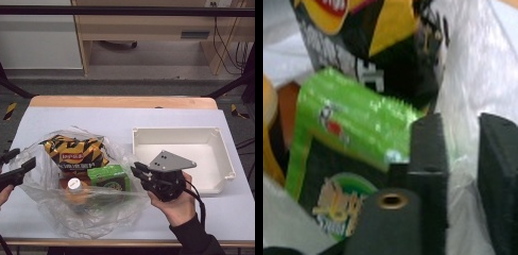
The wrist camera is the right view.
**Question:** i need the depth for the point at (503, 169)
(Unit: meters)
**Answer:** 0.078

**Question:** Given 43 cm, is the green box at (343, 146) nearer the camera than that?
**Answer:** yes

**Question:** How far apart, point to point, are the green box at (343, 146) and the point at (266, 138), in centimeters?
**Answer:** 4.8

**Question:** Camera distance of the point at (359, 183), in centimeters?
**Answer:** 19.8

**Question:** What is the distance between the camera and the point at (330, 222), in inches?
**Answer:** 8.7

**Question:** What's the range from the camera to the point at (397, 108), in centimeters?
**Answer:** 19.0

